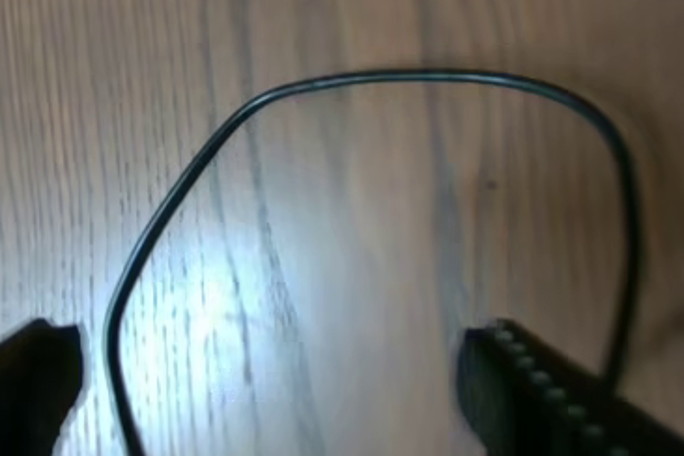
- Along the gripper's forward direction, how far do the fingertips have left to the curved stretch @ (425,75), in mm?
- ~135 mm.
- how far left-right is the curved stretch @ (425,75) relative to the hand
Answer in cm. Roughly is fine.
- 5 cm right.
